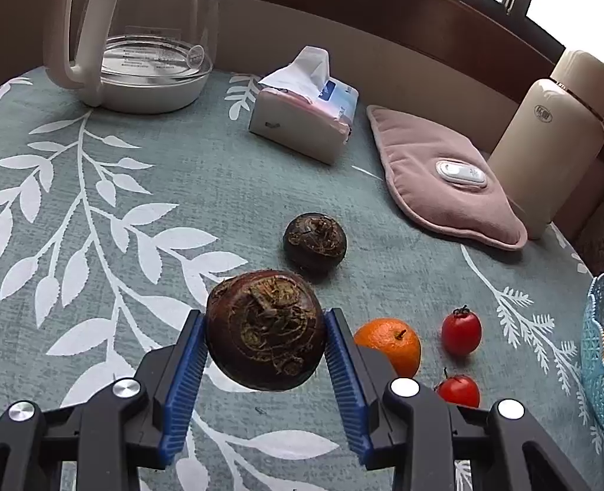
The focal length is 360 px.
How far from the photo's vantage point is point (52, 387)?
4.84 inches

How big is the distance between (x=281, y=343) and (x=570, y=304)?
387 millimetres

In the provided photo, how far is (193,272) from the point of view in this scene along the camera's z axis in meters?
0.200

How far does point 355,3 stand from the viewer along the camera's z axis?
44.5cm

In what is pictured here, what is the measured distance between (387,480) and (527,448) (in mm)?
114

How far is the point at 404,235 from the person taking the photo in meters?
0.291

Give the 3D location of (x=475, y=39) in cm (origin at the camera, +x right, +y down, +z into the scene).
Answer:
(30.2, -33.7, 49.0)

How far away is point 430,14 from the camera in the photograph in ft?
1.510

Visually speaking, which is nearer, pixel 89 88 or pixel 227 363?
pixel 227 363

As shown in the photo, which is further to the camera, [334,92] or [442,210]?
[334,92]

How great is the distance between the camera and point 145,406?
0.240 feet

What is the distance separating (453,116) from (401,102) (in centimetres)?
11.0

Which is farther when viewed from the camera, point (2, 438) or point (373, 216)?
point (373, 216)

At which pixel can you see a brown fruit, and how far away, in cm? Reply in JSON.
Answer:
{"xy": [265, 330], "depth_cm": 10.8}

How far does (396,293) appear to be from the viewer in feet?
0.809

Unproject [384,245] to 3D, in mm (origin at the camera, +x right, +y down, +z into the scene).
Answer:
(64, 0, 276)

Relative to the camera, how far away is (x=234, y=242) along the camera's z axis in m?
0.227

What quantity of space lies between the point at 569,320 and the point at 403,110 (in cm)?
42.0
